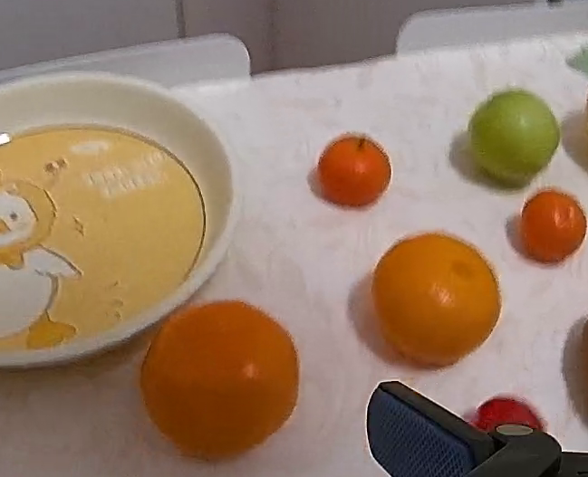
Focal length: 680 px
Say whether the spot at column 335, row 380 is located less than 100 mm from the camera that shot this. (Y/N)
N
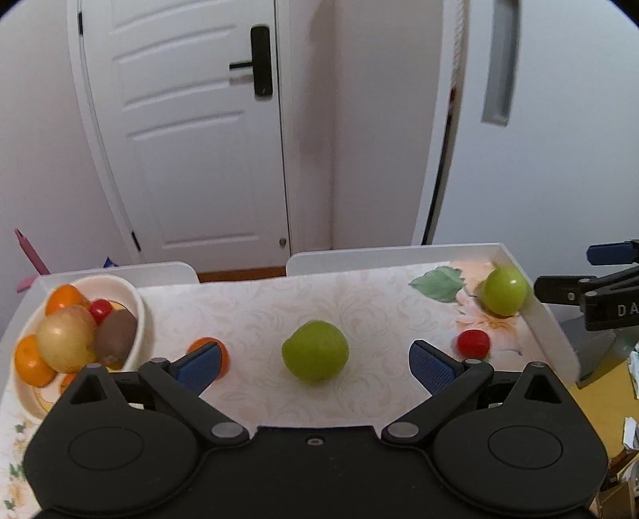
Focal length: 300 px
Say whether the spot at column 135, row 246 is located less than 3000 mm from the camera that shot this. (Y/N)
Y
